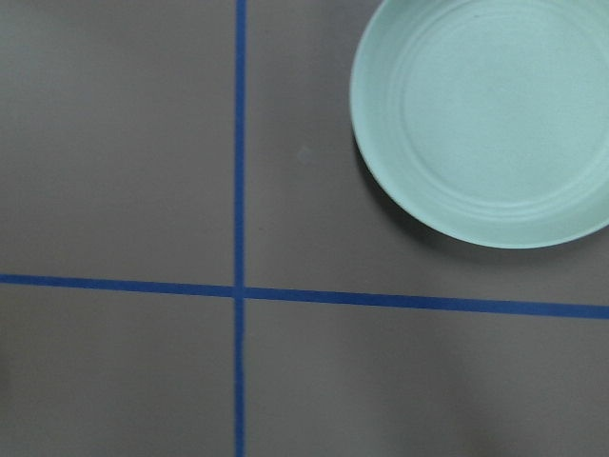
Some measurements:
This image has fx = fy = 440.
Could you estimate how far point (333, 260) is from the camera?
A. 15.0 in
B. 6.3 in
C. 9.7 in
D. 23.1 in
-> A
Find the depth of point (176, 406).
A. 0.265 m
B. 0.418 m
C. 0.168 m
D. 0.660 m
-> B
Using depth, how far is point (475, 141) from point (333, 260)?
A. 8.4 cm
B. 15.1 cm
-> B
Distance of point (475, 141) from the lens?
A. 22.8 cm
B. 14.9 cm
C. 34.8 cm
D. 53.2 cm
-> C
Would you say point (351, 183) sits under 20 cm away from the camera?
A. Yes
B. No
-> B
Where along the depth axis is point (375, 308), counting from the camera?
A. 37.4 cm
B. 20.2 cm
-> A
